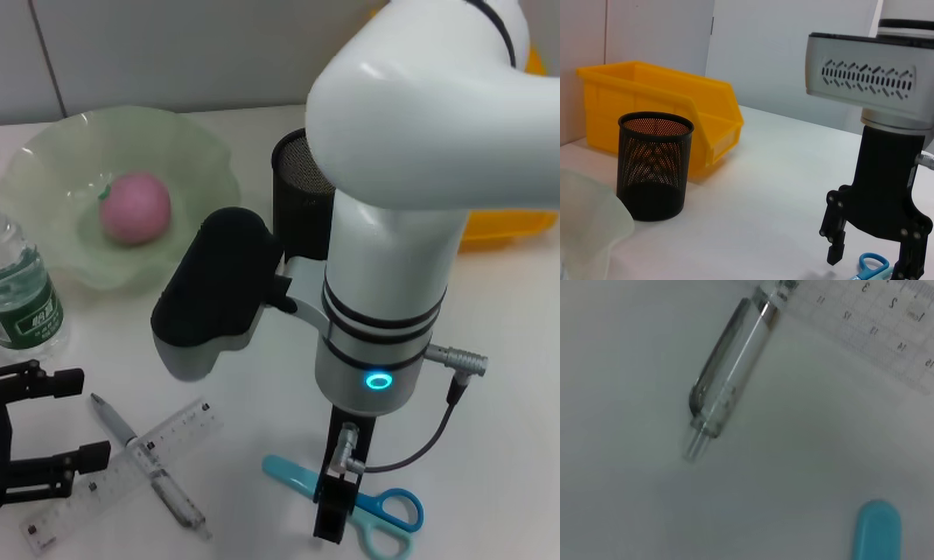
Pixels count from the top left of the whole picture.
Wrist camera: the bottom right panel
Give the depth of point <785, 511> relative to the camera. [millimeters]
about 198 millimeters

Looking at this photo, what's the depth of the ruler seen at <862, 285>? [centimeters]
about 18.9 centimeters

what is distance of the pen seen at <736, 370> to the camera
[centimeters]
about 19.4 centimeters

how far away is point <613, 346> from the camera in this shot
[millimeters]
about 203 millimeters

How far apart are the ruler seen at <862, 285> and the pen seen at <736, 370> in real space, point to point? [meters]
about 0.050 meters

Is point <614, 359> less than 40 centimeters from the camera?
yes

